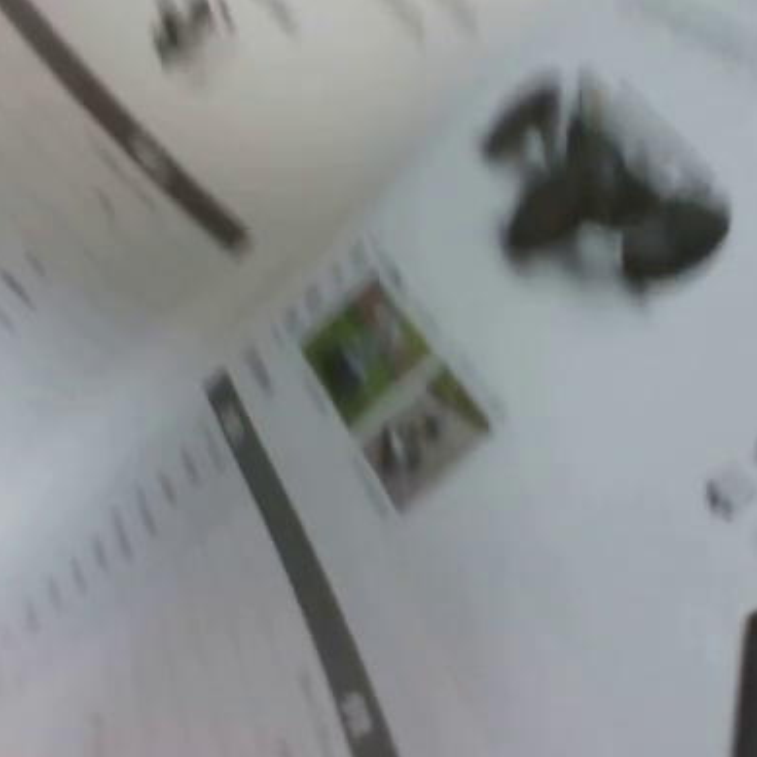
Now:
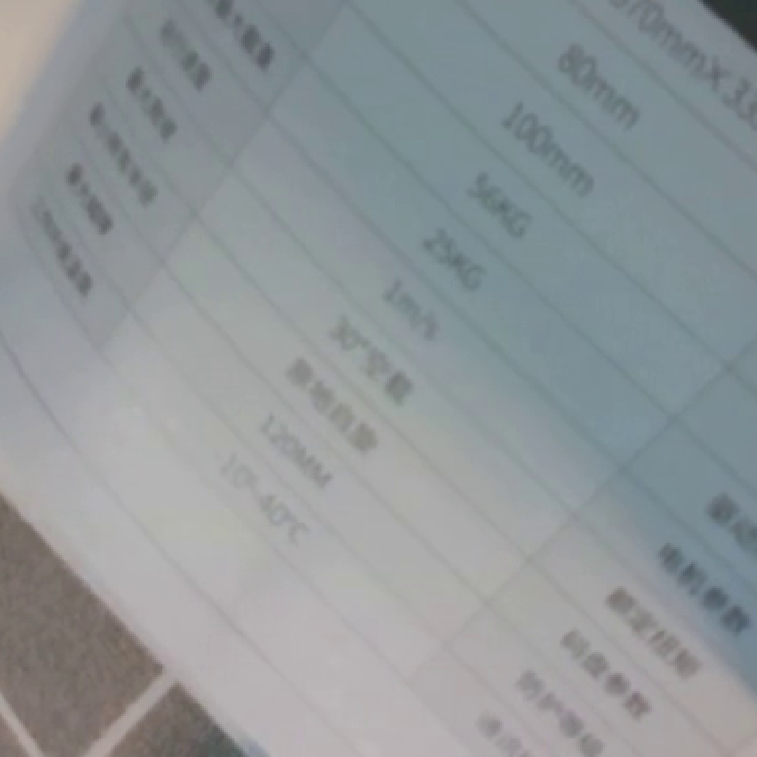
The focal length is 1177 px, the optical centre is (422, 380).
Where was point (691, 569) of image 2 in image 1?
out of view
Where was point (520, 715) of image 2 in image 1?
out of view
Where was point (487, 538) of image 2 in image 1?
out of view
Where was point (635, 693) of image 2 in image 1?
out of view
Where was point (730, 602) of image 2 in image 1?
out of view
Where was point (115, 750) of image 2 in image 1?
out of view
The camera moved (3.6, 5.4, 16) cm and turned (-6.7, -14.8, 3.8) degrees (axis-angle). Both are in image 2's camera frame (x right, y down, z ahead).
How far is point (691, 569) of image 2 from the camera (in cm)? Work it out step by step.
In image 1: out of view, so can't triangulate
Depth by eye ~ 12.9 cm
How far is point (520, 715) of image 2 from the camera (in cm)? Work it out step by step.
In image 1: out of view, so can't triangulate
Depth by eye ~ 13.9 cm
